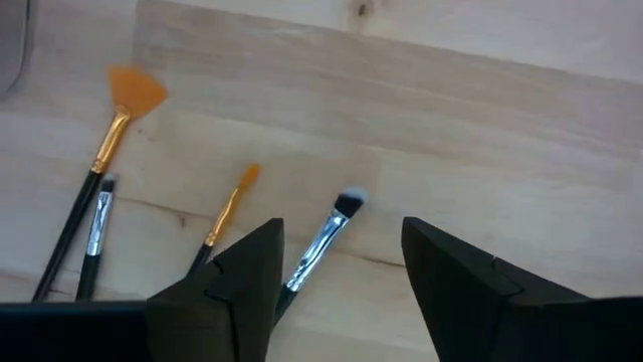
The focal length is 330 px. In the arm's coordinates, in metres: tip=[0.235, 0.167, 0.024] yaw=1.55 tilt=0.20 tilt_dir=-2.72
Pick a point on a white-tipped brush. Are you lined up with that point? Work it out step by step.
White-tipped brush: at (327, 236)
Spot straight below the gripper: (350, 207)
Offset right in the picture ≈ -0.010 m
Offset up in the picture ≈ -0.014 m
Picture right, in the arm's axes = (cos(yaw), sin(yaw)) = (cos(1.55), sin(1.55)) = (0.021, 1.000)
Picture up, in the arm's axes = (-sin(yaw), cos(yaw)) = (-1.000, 0.021)
Move = offset right × picture right + offset up × picture up = -0.010 × (0.021, 1.000) + (-0.014) × (-1.000, 0.021) = (0.014, -0.010) m
New position = tip + move = (0.235, 0.167) + (0.014, -0.010) = (0.249, 0.157) m
Distance to move = √(0.014² + (-0.010)²) = 0.017 m
Lined up (within 0.02 m)? 0.017 < 0.02, so yes
